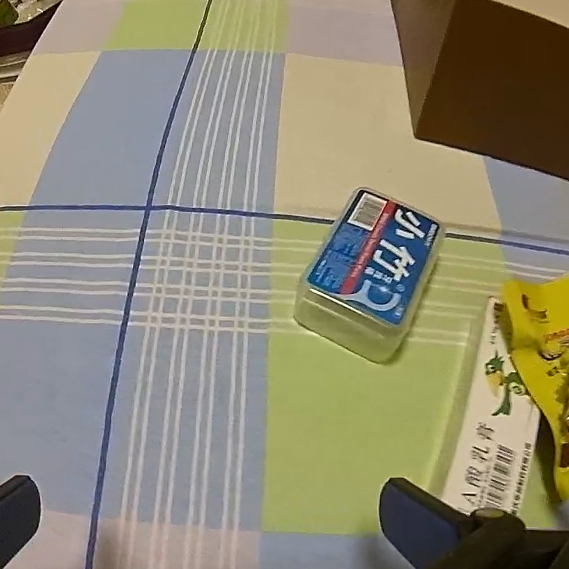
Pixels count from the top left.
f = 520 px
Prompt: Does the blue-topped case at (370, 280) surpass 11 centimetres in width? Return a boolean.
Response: False

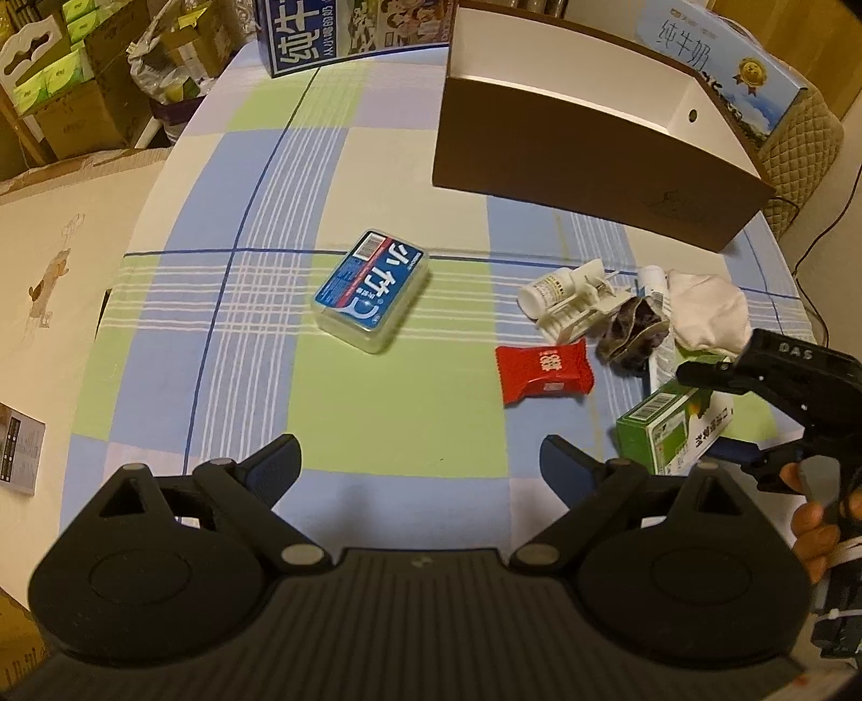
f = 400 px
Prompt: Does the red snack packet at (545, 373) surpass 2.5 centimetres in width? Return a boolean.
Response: True

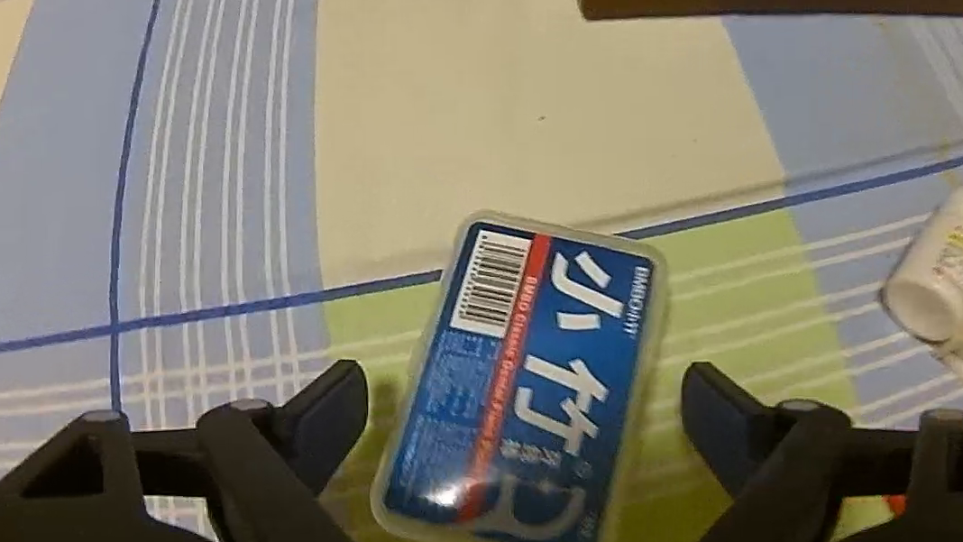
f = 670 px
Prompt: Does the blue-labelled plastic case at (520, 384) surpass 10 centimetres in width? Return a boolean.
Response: False

